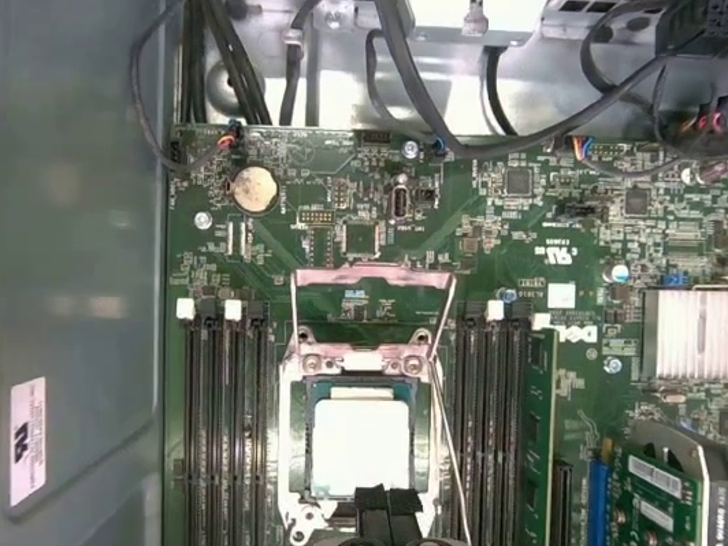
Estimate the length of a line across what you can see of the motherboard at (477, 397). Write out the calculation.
Physical size ≈ 17.9 cm
Endpoints: (468, 532), (493, 161)
Size in pixels = √((493 − 468)² + (532 − 161)²) = 372 px
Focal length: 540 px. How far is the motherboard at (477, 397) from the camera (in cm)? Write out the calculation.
Distance from the camera = focal length × physical size / size in pixels = 540 × 17.9 / 372 = 26.0 cm
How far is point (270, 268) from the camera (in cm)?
25.4
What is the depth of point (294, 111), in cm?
26.8
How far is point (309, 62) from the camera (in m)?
0.267
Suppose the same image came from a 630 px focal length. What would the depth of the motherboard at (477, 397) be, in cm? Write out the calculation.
Distance from the camera = focal length × physical size / size in pixels = 630 × 17.9 / 372 = 30.3 cm
